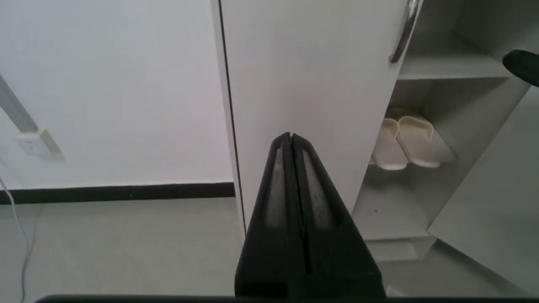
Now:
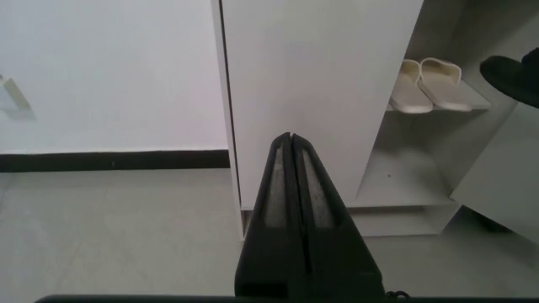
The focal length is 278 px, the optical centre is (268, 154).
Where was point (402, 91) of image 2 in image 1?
[382, 147]
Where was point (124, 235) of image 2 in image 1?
[144, 262]
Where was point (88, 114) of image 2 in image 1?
[110, 156]
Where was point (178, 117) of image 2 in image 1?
[190, 157]
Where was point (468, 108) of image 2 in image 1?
[437, 165]
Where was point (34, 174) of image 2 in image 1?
[60, 204]
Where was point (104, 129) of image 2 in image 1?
[124, 167]
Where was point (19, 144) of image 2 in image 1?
[49, 180]
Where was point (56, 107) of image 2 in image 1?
[82, 150]
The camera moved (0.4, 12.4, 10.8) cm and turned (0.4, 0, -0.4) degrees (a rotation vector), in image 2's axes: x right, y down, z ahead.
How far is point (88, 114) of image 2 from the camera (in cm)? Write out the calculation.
Same point in image 1: (110, 156)
Lens distortion: small
Without the rotation = (110, 156) rotated by (-0.4, 0, 0.4) degrees = (110, 157)
Parallax in y = 157 - 114 = 43 px
Pixels from centre = 157 - 154 = 3 px
Depth = (focal length · move down - pixels from centre · move ahead) / parallax = (278 · 12.4 - 3 · 10.8) / 43 = (3447.2 - 32.4) / 43 = 3414.8 / 43 = 79.4 cm
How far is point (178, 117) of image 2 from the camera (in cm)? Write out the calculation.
Same point in image 1: (190, 157)
Lens distortion: small
Without the rotation = (190, 157) rotated by (-0.4, 0, 0.4) degrees = (190, 158)
Parallax in y = 158 - 117 = 41 px
Pixels from centre = 158 - 154 = 4 px
Depth = (focal length · move down - pixels from centre · move ahead) / parallax = (278 · 12.4 - 4 · 10.8) / 41 = (3447.2 - 43.2) / 41 = 3404 / 41 = 83.0 cm
